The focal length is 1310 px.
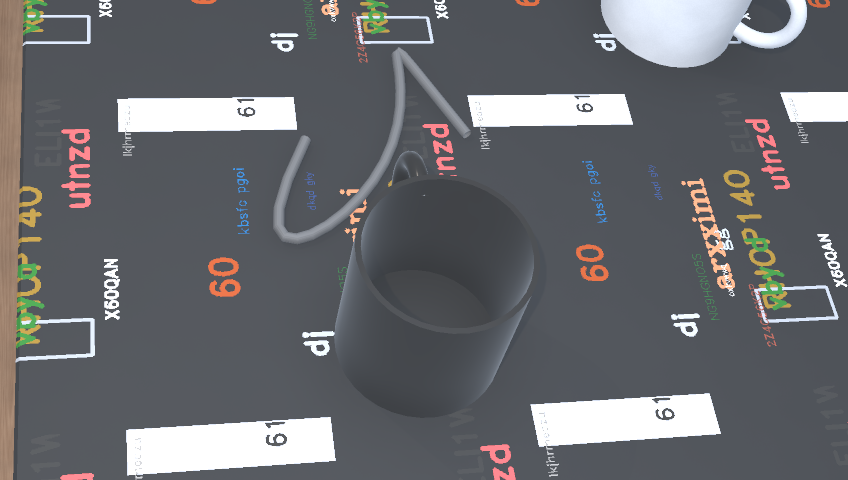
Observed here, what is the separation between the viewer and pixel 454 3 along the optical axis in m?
0.853

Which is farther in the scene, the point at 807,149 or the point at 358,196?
the point at 807,149

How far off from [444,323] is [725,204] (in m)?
0.203

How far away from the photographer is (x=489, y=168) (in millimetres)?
784

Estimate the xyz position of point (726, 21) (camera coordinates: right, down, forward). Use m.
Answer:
(0.191, -0.138, 0.826)

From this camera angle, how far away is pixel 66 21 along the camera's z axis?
792 millimetres

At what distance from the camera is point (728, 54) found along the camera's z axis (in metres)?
0.869

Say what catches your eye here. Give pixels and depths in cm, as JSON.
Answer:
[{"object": "mug", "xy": [436, 279], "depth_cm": 73.1}]

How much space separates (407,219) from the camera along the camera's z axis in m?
0.685

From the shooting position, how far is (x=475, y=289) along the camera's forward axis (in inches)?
28.53

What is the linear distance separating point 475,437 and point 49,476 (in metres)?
0.215

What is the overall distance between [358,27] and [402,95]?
63 millimetres

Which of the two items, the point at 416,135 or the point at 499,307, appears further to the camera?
the point at 416,135

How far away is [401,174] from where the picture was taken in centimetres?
70.3

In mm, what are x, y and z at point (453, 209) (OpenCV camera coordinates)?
(15, -16, 680)

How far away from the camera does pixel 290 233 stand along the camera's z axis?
72.9 cm

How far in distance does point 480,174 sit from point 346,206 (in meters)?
0.088

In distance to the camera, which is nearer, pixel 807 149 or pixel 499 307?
pixel 499 307
